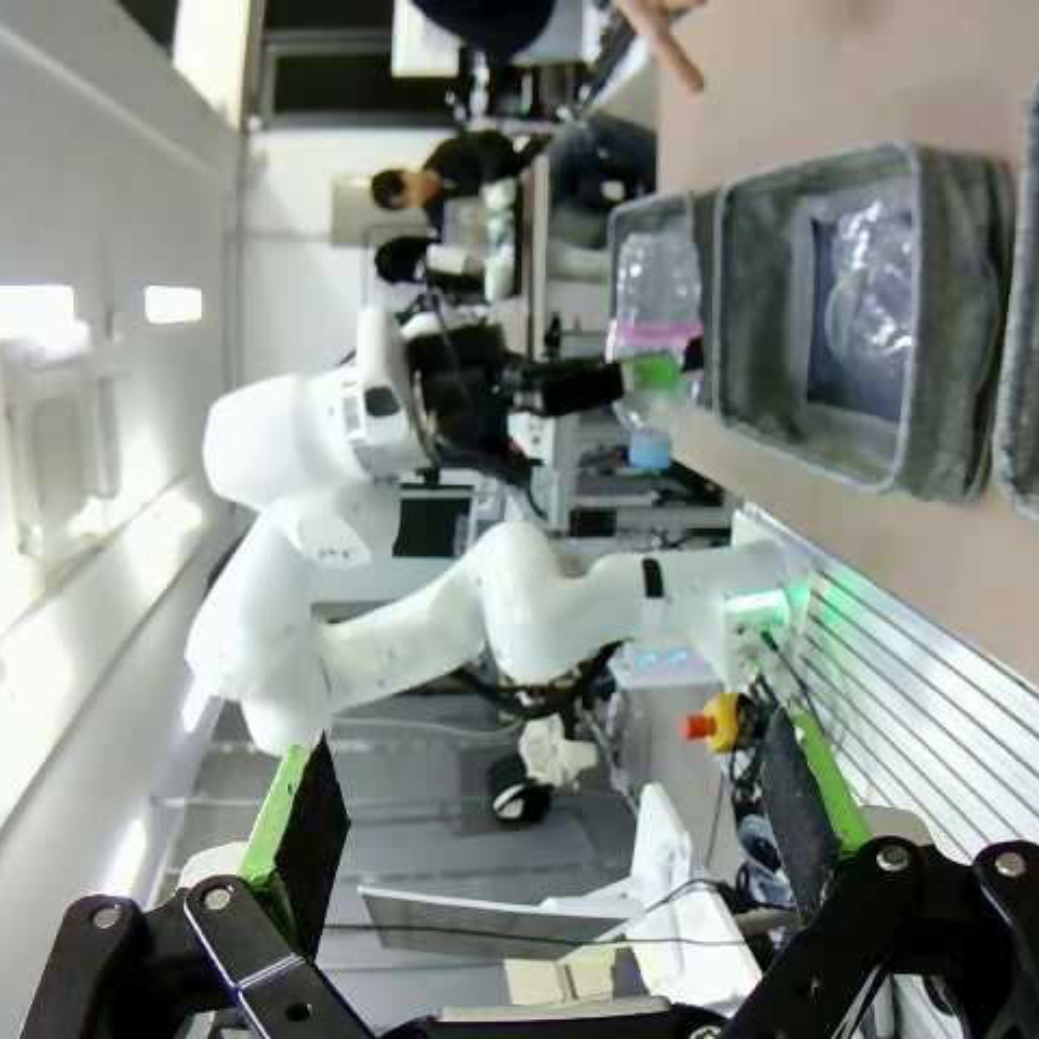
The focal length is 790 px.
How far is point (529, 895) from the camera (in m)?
3.55
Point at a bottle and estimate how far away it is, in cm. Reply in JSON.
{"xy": [652, 330], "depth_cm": 53.0}
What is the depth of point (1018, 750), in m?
0.56
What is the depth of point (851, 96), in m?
0.55
